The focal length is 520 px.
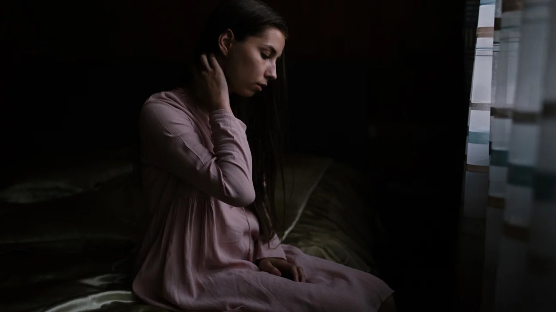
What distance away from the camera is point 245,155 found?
1.04 metres

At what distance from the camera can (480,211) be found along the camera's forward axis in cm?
139

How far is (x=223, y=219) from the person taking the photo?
1.07m

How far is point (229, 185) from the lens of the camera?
99 centimetres

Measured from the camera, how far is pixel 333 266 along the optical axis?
1.17 meters

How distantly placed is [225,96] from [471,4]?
135 cm

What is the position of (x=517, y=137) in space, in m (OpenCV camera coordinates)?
(0.32, -0.02, 0.69)

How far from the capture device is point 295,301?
0.97m

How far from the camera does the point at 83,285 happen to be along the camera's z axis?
1248mm

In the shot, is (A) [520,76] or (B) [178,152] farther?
(B) [178,152]

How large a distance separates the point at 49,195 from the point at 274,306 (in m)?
1.24

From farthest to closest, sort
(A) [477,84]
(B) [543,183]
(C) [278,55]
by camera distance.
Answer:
(A) [477,84] → (C) [278,55] → (B) [543,183]

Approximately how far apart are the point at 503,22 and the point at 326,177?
1441mm

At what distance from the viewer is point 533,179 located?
0.66 meters

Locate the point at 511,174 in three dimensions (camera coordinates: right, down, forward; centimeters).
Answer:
(32, 2, 71)

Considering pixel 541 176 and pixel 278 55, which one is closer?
pixel 541 176

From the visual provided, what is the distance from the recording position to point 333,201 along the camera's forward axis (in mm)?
2016

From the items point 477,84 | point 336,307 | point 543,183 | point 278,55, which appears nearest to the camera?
point 543,183

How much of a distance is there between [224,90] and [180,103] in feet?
0.33

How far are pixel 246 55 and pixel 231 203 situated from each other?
326 mm

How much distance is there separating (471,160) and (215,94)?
73 cm

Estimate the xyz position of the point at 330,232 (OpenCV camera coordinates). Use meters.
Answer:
(0.18, 0.26, 1.74)
